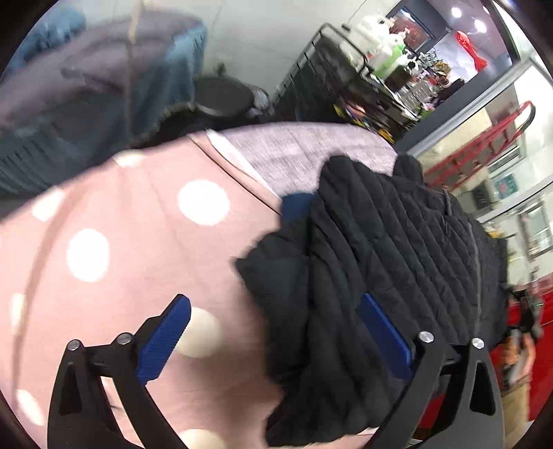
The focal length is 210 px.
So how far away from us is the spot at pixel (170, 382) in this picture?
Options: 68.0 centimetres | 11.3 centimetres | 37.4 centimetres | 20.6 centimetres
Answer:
20.6 centimetres
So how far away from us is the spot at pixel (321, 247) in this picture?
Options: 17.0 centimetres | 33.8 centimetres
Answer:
17.0 centimetres
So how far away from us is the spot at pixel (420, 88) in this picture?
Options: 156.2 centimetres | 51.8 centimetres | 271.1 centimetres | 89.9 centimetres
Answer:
51.8 centimetres
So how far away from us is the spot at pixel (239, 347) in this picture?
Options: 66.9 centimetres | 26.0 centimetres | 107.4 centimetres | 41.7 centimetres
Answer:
26.0 centimetres
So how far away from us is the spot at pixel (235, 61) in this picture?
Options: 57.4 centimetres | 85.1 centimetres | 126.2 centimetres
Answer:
85.1 centimetres
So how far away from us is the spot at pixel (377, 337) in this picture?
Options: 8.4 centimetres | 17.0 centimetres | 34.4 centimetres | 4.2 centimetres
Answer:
8.4 centimetres
